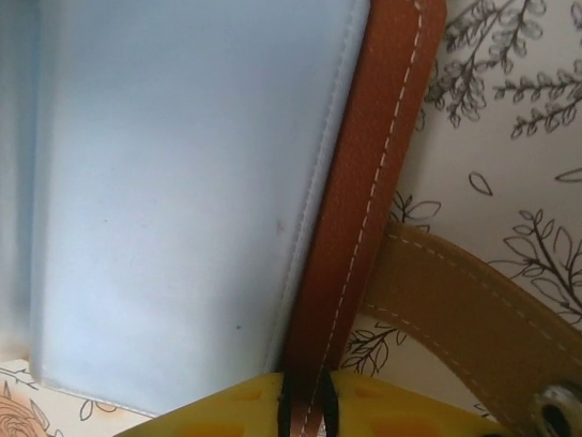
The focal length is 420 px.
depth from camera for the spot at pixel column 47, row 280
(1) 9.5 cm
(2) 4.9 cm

1

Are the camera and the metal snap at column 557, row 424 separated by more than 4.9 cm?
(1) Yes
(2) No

1

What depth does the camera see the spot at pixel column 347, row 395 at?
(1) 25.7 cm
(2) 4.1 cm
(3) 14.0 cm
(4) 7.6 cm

4

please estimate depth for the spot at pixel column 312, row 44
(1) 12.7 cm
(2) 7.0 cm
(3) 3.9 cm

2

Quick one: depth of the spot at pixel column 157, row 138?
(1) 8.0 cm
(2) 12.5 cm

1

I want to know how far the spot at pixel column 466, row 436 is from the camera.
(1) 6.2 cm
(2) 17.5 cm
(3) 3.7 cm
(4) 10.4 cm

1

